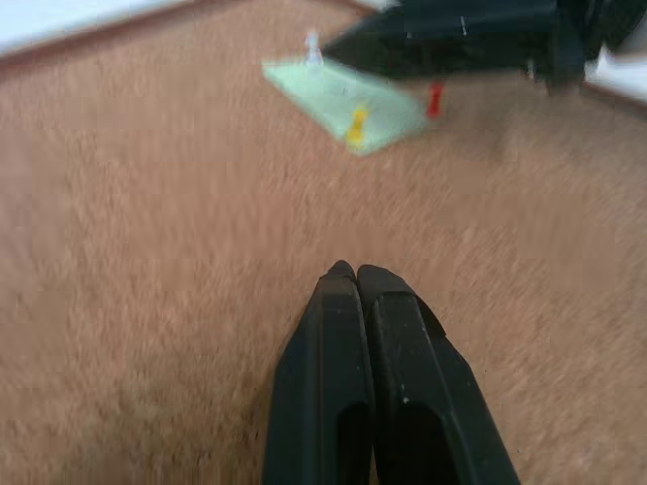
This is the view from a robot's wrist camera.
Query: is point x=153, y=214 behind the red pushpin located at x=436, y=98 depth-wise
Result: No
